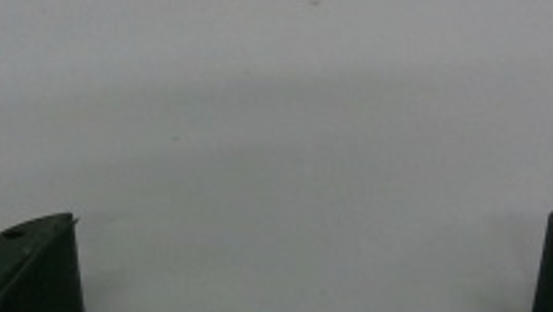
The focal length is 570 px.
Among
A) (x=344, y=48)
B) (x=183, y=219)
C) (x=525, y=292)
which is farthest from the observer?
(x=344, y=48)

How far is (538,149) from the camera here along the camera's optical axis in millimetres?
124

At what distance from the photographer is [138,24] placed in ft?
0.47

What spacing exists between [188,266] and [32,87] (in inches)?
2.32

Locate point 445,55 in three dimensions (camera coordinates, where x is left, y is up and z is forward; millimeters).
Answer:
(-40, 24, 138)

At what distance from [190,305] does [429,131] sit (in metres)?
0.06

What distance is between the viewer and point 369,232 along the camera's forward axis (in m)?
0.11

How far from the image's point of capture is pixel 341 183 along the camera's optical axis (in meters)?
0.12

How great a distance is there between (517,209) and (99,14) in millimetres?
108

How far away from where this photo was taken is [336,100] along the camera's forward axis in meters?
0.13

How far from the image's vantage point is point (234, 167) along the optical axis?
12.0cm

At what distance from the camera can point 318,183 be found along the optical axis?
0.12 m

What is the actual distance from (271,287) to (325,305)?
1.6 cm

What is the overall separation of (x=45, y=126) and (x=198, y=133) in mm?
34

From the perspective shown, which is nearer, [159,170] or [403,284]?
[403,284]

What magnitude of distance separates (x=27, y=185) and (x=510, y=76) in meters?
0.11

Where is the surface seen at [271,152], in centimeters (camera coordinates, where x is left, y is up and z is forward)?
(0.1, 0.1, 12.2)

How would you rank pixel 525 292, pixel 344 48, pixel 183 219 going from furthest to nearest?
pixel 344 48, pixel 183 219, pixel 525 292

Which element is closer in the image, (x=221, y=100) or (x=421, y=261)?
(x=421, y=261)

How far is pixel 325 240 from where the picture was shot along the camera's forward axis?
11.1 cm

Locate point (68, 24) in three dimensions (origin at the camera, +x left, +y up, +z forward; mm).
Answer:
(52, 32, 142)

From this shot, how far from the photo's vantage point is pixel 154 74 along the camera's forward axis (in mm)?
133
